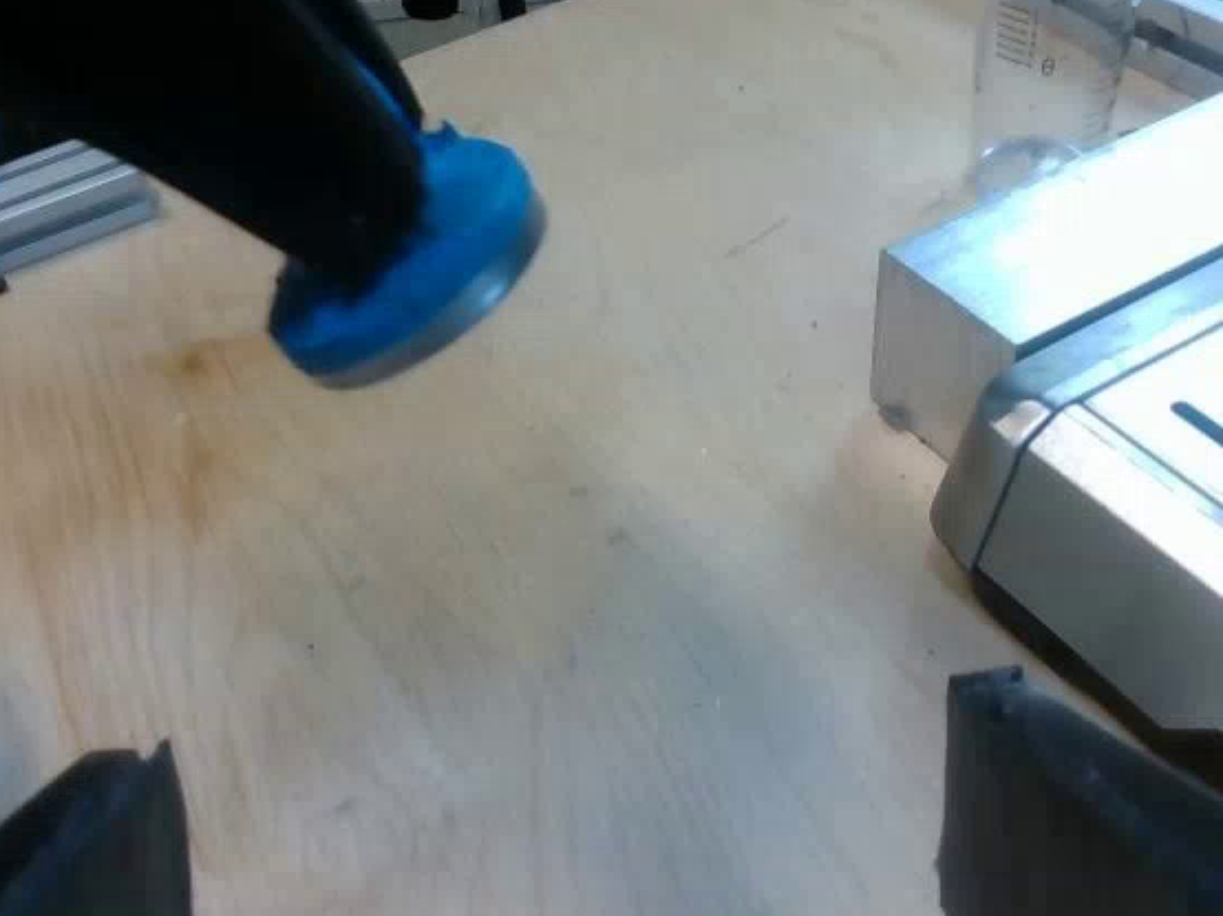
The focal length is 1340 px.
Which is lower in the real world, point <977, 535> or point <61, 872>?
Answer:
point <977, 535>
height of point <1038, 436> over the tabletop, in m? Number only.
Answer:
0.055
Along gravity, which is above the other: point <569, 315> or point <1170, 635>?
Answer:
point <1170, 635>
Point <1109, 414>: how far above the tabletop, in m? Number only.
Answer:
0.058
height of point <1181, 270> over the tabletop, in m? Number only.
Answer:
0.050
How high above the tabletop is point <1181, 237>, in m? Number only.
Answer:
0.052
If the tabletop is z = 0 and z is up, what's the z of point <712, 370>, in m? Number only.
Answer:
0.000
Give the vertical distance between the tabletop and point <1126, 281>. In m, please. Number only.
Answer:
0.052
